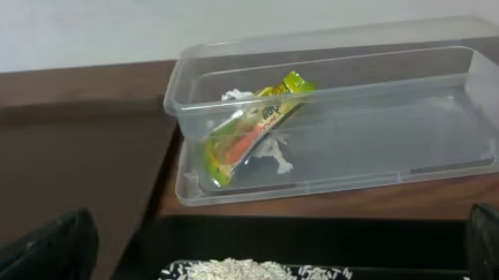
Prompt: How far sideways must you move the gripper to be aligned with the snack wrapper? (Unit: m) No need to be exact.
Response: left by 0.03

